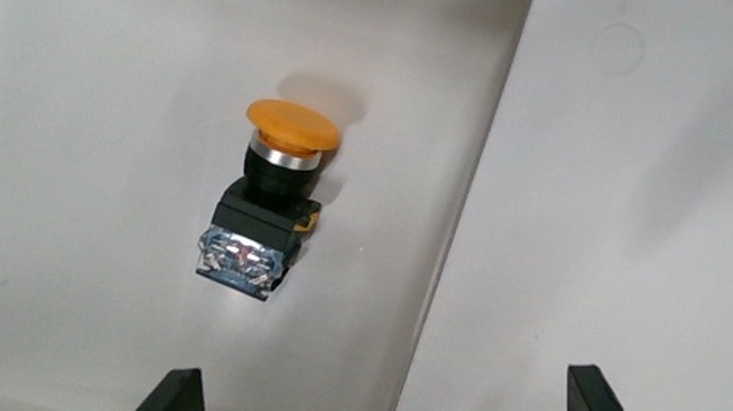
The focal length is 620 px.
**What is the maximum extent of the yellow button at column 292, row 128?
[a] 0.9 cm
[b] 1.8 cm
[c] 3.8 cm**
c

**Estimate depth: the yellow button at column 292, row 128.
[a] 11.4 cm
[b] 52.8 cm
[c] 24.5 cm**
c

